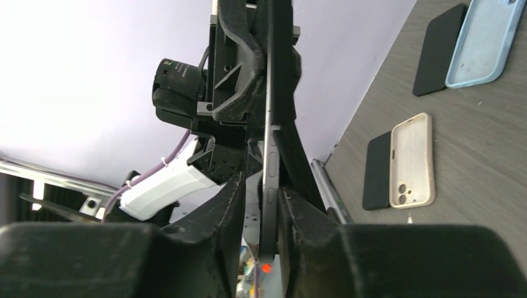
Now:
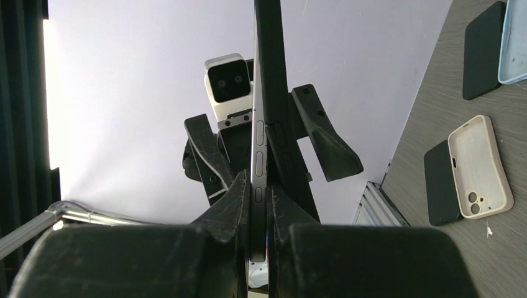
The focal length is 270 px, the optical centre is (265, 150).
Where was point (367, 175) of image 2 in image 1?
[314, 152]
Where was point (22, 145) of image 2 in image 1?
out of view
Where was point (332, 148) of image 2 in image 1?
moved
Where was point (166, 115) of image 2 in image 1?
[105, 60]
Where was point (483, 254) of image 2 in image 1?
hidden
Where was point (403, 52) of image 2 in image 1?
[367, 36]
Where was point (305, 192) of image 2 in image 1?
moved
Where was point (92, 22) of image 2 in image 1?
out of view
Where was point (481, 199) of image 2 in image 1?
[409, 191]
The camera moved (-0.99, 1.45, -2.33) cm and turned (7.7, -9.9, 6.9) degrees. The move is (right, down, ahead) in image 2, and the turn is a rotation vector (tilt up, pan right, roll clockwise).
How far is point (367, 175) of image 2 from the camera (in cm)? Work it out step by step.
Match in image 1: (314, 152)
Lens distortion: small
With the camera's turn undone = (314, 152) rotated by (-7.7, 9.9, -6.9) degrees = (367, 180)
Parallax in y = 180 - 175 = 5 px, too small to triangulate
Estimated depth: about 78.0 cm
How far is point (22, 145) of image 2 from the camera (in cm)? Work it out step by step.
Match in image 1: out of view, so can't triangulate
Estimated depth: about 204.8 cm
